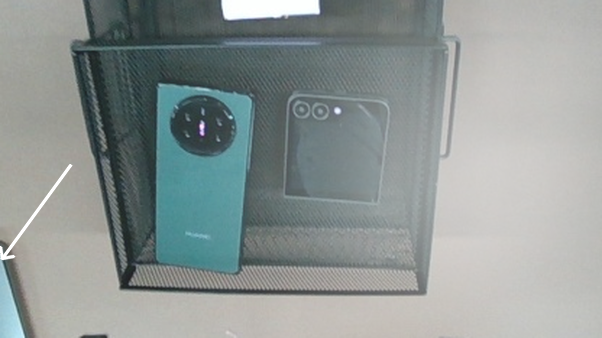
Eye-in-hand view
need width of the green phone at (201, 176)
7.0 centimeters.
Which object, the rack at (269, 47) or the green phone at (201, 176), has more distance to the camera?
The green phone.
